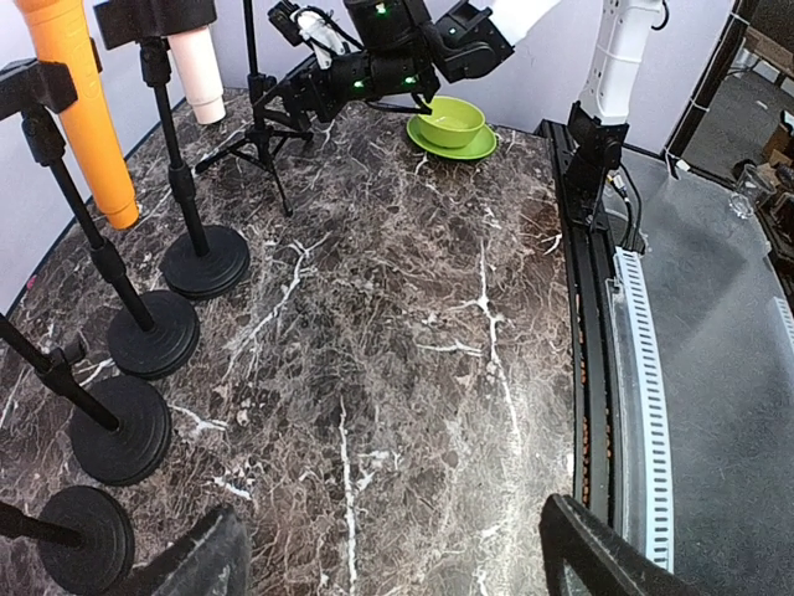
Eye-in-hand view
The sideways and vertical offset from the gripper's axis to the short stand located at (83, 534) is 276 mm left and 218 mm down.
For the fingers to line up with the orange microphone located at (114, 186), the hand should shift 194 mm left.
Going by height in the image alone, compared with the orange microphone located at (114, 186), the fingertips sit lower.
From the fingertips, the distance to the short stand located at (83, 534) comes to 366 mm.
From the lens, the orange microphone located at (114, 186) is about 249 mm away.
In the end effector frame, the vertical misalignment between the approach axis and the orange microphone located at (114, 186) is 58 mm up.
